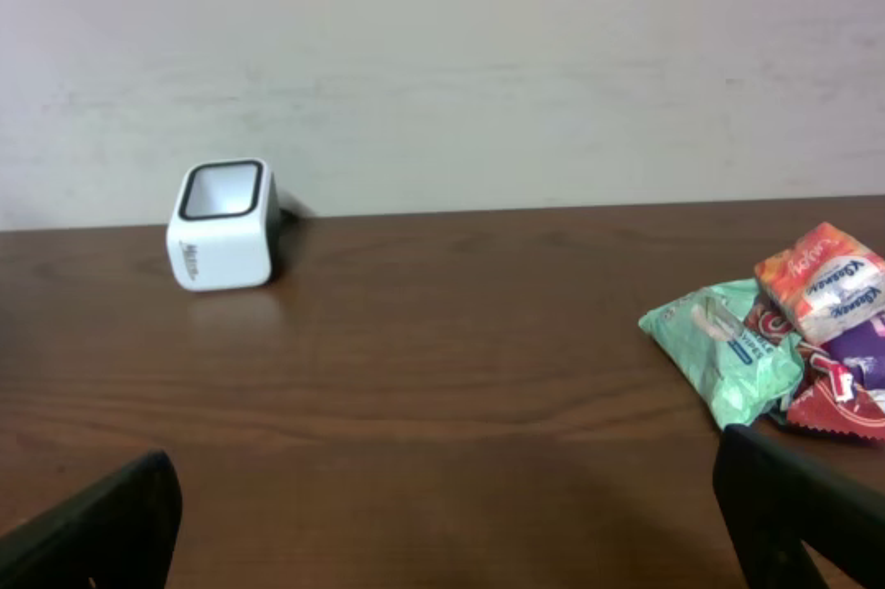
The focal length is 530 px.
required lateral move for the white barcode scanner at column 224, row 230 ... left
the mint-green packet at column 741, row 369 L/R of the fingertips ... right
the mint-green packet at column 741, row 369 depth along approach from the jaw tips ... 18.7 centimetres
